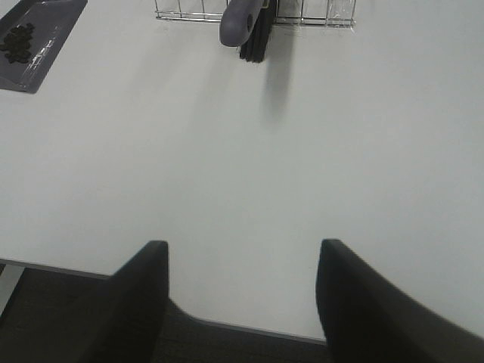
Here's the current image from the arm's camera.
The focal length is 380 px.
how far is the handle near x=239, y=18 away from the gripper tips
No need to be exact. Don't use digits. twenty-eight centimetres
